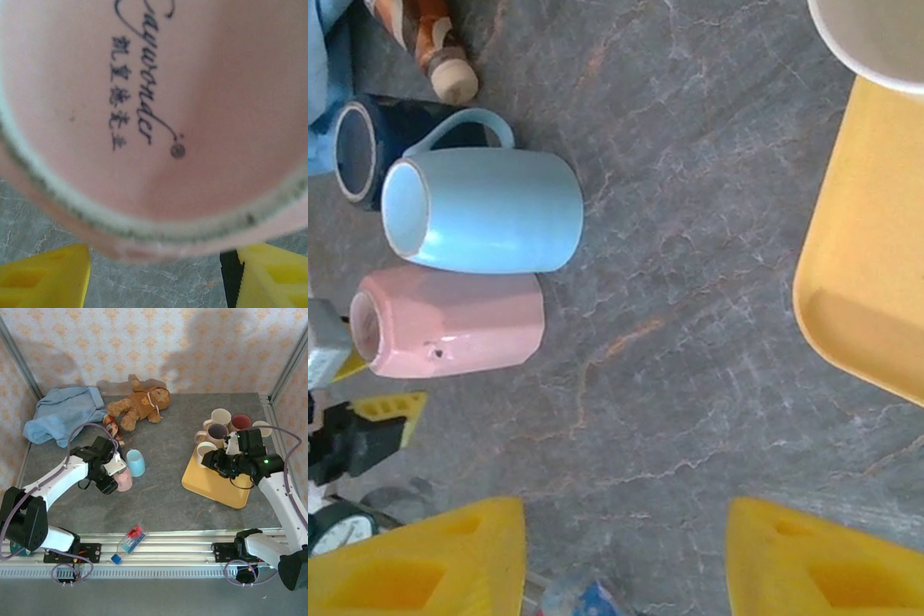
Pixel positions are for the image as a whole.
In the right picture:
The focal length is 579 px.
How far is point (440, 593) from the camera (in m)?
0.062
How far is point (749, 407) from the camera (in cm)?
30.8
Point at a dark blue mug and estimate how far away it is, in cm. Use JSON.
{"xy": [354, 146], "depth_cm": 41.2}
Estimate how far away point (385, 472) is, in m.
0.632
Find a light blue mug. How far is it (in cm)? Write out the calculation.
Pixel: (494, 212)
Opposite edges: (382, 191), (580, 191)
Apparent size = 580 - 382 = 198 px
Real size ≈ 12.0 cm
Distance = focal length * real size / apparent size = 579 * 12.0 / 198 = 35.1 cm
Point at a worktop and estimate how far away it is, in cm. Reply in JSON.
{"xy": [708, 253], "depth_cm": 31.6}
